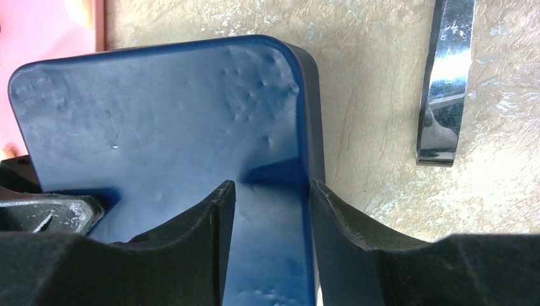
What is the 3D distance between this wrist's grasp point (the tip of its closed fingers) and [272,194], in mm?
5

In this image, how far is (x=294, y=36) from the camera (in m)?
0.193

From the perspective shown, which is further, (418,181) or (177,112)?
(418,181)

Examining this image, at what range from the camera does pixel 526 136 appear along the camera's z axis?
15.7cm

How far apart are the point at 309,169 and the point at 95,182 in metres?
0.137

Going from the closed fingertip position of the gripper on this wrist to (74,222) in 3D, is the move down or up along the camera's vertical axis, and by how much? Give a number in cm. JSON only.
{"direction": "down", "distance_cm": 2.6}

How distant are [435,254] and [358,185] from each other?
168 mm

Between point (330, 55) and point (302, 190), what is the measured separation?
9.8cm

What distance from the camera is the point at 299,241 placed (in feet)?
0.509

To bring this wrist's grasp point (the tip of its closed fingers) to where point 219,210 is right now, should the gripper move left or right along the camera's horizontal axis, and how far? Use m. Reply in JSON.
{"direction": "left", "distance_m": 0.019}

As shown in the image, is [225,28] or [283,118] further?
[225,28]

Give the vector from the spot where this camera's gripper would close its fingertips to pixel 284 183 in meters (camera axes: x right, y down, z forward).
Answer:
(0.006, -0.001, -0.001)

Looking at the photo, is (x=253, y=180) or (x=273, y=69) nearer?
(x=273, y=69)

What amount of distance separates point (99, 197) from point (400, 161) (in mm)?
202

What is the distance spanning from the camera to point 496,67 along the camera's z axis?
0.155 m

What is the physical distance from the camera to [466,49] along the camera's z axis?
0.136 m

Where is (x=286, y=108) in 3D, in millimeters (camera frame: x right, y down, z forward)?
(6, -24, 135)

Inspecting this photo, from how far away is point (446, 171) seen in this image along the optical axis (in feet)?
0.584

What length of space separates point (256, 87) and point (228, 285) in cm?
12.2

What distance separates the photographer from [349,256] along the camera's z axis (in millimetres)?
70

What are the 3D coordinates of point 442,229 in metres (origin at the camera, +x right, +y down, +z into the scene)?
(0.115, 0.049, 0.188)

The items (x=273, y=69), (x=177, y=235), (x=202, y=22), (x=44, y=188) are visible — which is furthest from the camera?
(x=202, y=22)

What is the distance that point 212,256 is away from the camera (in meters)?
0.093

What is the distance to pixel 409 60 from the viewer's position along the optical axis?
0.170 metres

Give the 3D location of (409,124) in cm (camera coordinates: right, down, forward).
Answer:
(8.7, -2.2, 17.9)

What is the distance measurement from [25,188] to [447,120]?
11.55 inches

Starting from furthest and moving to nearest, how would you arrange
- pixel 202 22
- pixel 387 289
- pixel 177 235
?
pixel 202 22 → pixel 177 235 → pixel 387 289
